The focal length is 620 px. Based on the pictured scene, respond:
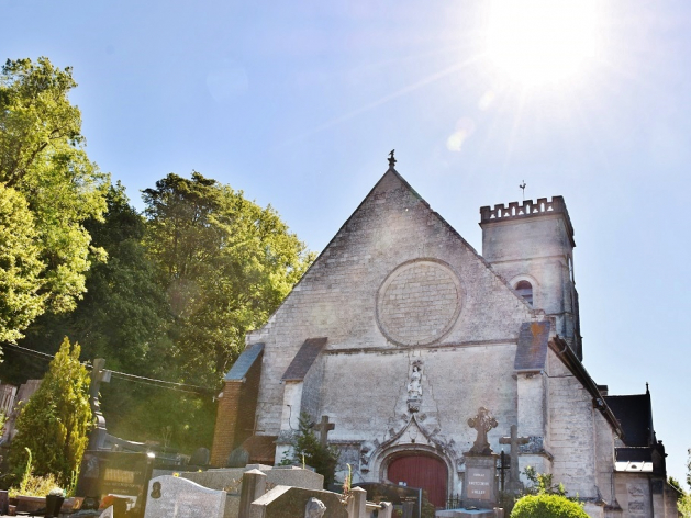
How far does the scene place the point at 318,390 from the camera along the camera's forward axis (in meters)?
17.3

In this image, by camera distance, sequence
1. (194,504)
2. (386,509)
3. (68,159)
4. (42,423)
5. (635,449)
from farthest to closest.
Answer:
(635,449) → (68,159) → (42,423) → (386,509) → (194,504)

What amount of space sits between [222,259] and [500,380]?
18.2 meters

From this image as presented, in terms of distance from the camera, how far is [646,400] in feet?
102

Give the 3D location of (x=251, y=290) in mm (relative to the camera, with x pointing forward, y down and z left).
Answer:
(29935, 1497, 4503)

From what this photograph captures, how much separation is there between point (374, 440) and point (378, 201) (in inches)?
277

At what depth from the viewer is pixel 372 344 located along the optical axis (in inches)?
676

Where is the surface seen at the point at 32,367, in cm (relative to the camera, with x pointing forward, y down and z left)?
(2397, 409, 1183)

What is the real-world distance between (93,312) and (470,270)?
1594 cm

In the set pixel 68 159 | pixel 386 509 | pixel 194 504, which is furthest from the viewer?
pixel 68 159

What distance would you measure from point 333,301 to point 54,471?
8351 millimetres

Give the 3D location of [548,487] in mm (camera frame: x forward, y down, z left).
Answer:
(12867, 4772, -4233)

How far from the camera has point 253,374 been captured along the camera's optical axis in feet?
59.8

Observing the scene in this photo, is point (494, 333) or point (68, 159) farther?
point (68, 159)

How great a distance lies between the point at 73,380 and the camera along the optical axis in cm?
1460

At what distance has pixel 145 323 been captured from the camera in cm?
2619

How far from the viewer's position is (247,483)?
7.95 meters

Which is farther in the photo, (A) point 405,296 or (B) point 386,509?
(A) point 405,296

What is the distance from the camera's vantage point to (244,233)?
31830 mm

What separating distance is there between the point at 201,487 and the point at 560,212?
2216 cm

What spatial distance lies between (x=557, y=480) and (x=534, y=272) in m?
12.7

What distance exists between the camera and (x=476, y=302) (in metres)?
16.2

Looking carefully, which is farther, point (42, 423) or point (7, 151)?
point (7, 151)
